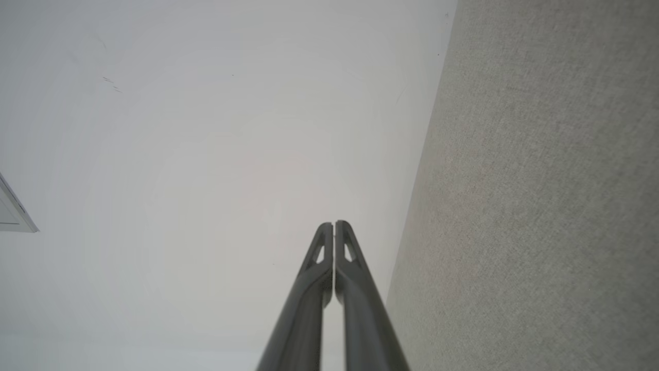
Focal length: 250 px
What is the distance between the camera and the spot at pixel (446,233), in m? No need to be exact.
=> Roughly 0.29 m from the viewpoint.
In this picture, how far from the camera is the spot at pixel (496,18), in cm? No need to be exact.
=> It's about 22 cm away.
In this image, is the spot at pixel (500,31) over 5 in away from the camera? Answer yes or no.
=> Yes
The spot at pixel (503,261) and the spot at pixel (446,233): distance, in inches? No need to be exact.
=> 4 in or so.
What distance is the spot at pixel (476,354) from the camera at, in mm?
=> The depth is 222 mm.
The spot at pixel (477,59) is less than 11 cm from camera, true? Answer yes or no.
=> No
